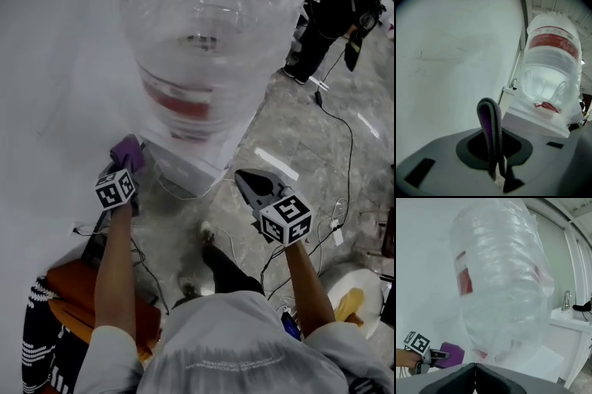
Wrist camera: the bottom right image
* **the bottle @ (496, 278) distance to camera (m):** 0.19
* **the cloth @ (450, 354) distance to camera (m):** 0.31
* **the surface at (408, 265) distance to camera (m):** 0.47
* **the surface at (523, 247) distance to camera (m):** 0.21
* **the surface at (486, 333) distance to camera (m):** 0.20
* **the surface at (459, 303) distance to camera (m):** 0.59
